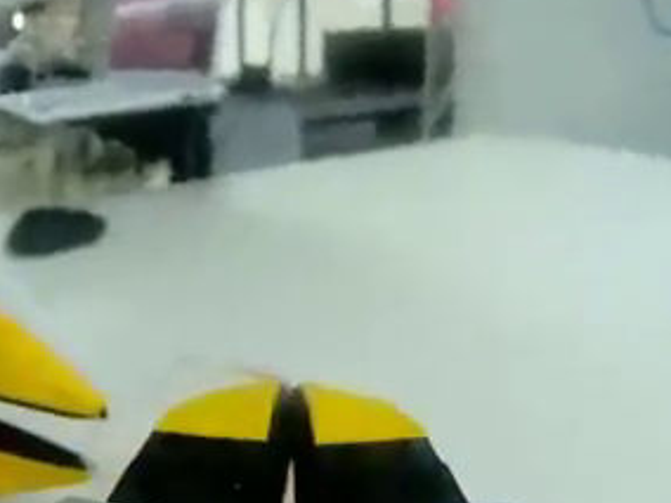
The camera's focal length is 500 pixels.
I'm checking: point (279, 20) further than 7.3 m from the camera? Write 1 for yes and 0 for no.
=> 0
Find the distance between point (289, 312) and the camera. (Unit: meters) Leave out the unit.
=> 0.35
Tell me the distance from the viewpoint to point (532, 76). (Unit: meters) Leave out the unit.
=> 2.56
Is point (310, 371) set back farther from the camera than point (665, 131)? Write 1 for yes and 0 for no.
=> 0
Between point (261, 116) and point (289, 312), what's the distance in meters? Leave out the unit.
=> 2.16
